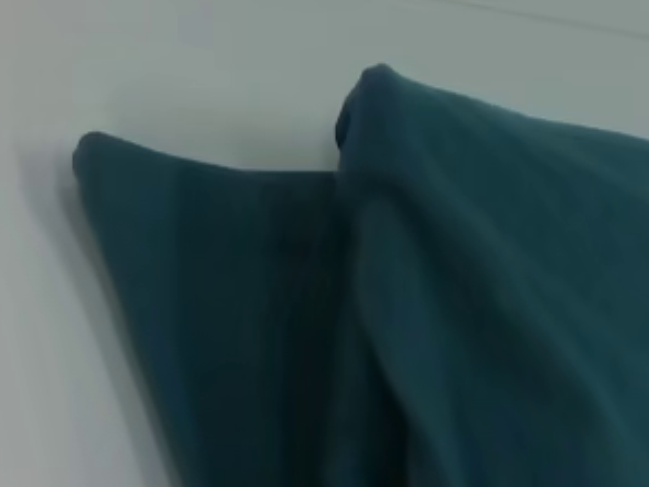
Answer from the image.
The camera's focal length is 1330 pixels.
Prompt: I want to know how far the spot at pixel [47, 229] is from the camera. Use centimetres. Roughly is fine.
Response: 28 centimetres

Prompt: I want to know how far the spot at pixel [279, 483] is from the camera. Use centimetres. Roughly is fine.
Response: 25 centimetres

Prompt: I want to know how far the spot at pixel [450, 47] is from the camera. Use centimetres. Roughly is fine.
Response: 39 centimetres

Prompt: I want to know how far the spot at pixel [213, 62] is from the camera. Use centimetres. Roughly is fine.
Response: 34 centimetres

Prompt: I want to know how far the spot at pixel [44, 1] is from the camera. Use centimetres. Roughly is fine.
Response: 33 centimetres

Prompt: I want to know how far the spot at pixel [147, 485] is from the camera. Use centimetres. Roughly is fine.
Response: 24 centimetres

